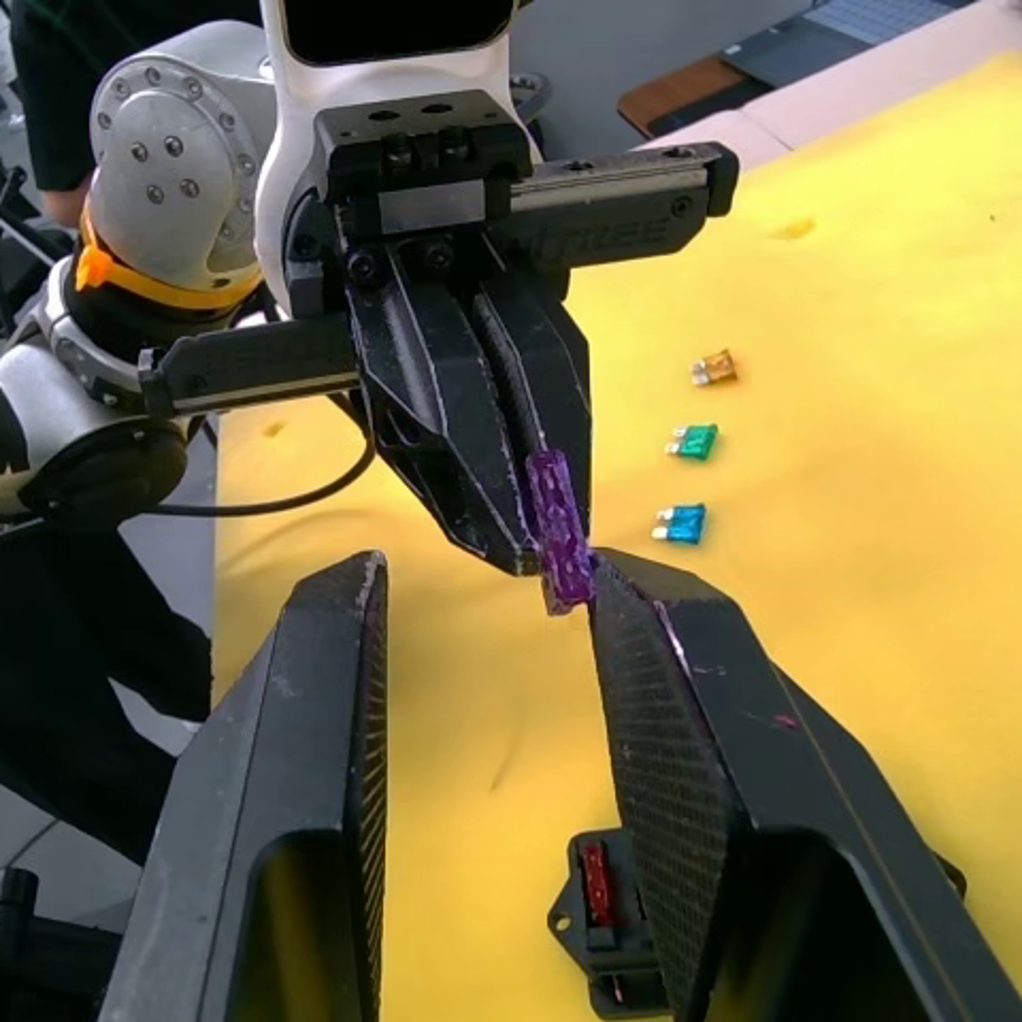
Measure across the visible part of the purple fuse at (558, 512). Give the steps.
Real size ~ 2.0 cm
Opposite edges: (549, 449), (572, 607)
Size in the image = sqrt((572 - 549)**2 + (607 - 449)**2) = 160 px
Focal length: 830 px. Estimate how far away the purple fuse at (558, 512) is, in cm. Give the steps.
Depth = focal length * real size / size in the image = 830 * 2.0 / 160 = 10.4 cm
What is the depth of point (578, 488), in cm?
10.4
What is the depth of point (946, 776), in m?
0.233
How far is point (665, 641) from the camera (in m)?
0.072
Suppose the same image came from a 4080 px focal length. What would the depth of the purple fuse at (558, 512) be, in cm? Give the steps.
Depth = focal length * real size / size in the image = 4080 * 2.0 / 160 = 51.0 cm
